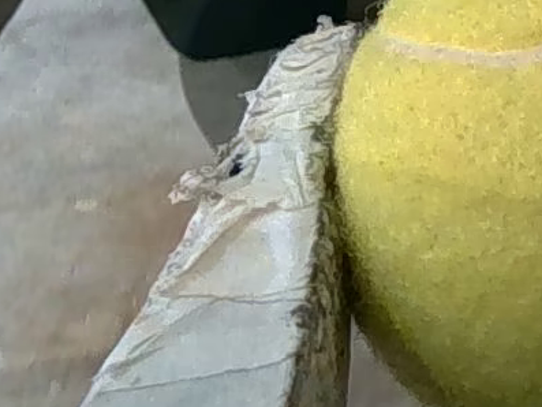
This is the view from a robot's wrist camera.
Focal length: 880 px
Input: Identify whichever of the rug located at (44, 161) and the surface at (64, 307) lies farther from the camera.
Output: Farther: the rug located at (44, 161)
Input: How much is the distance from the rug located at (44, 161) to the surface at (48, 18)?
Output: I'd say 0.34 m.
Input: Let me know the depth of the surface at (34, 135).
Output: That's 1.22 m.
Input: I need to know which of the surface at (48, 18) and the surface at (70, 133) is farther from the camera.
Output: Farther: the surface at (48, 18)
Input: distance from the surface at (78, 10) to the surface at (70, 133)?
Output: Around 0.29 m.
